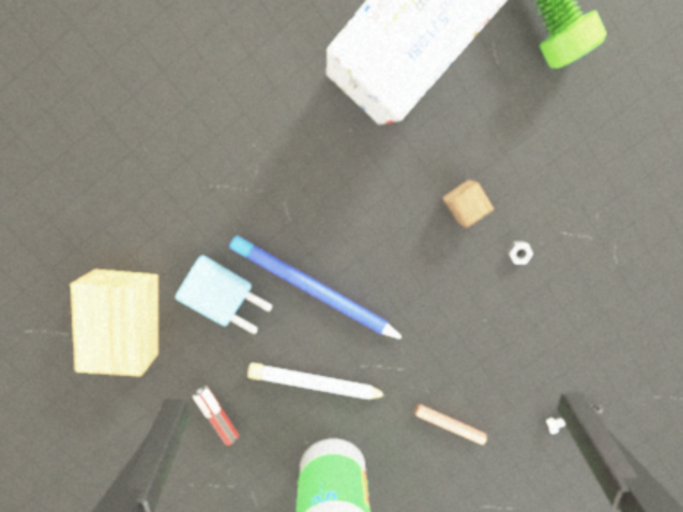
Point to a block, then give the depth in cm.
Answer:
(114, 322), 27.2 cm

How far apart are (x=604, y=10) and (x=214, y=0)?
23.0cm

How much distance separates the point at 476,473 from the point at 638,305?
0.176 m

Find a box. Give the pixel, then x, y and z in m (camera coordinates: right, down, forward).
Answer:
(405,46), at (0.027, -0.089, 0.187)

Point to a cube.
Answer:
[468, 204]

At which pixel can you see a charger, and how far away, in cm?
[217, 293], 28.5 cm

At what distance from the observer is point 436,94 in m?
0.271

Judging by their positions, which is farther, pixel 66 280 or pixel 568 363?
pixel 568 363

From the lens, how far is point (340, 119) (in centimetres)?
27.3

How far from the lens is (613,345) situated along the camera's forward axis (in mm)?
321

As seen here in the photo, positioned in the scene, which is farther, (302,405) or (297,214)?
(302,405)

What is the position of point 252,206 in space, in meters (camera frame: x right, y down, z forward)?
(-0.057, -0.031, 0.286)

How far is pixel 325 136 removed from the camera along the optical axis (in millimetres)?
276

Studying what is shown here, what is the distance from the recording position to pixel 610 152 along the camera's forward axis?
28.4cm

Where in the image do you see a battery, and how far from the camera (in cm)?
(215,416), 31.4 cm

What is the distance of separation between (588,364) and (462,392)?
9.5 cm

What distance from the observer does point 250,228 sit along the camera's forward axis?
0.950 feet

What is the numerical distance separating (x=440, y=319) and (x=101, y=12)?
28.0 cm

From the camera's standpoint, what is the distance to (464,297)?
307 mm

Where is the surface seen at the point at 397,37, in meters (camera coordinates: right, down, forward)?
(0.024, -0.092, 0.186)

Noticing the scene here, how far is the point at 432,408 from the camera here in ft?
1.081

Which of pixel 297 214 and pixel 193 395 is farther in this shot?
pixel 193 395

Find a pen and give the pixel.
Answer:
(312, 285)
